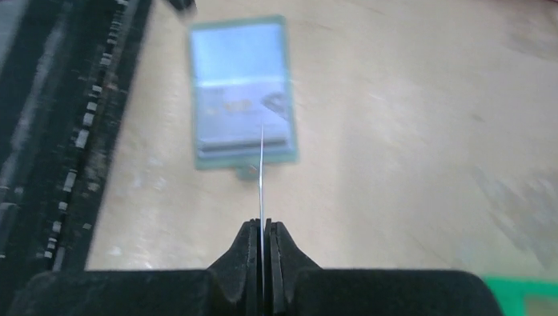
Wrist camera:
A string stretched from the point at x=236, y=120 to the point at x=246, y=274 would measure 28 centimetres.
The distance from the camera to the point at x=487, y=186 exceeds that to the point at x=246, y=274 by 27 centimetres.
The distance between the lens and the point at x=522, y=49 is 39 centimetres.
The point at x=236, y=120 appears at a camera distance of 35 centimetres.
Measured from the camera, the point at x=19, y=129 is 35 centimetres away.
